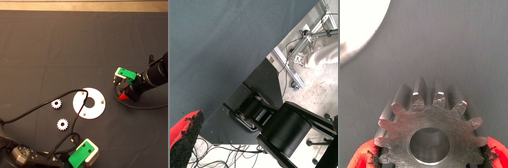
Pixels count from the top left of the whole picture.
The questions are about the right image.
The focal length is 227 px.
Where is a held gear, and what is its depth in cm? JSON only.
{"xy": [429, 141], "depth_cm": 9.2}
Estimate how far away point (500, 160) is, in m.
0.078
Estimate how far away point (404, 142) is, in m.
0.082
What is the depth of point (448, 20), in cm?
13.4
